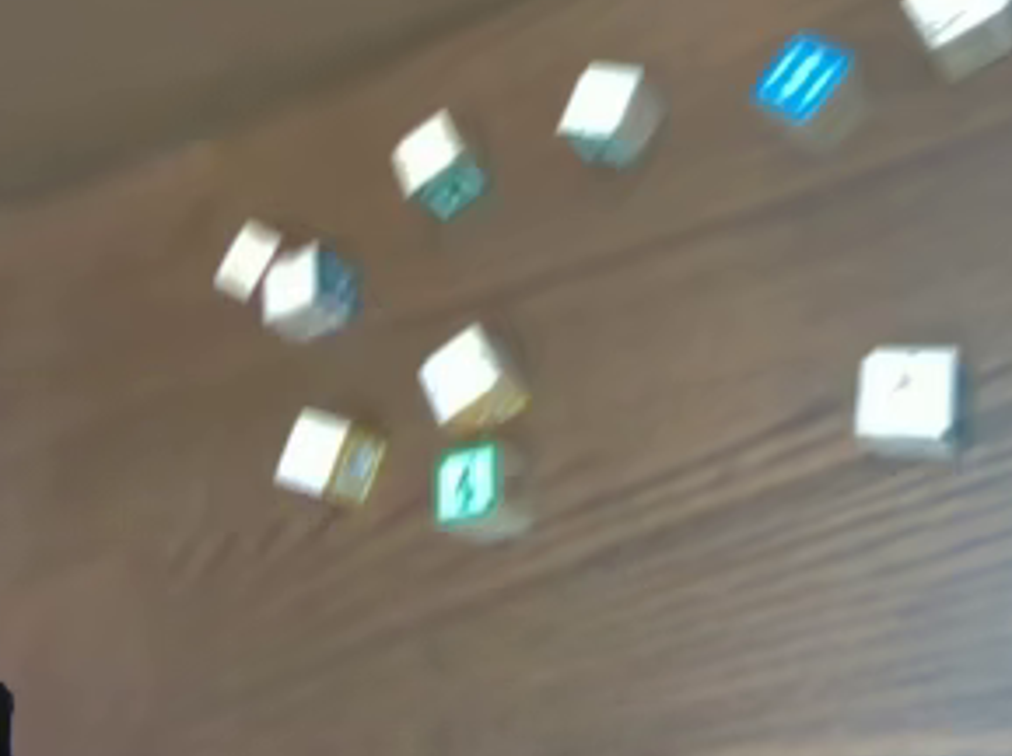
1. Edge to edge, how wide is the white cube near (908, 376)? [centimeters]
3.4cm
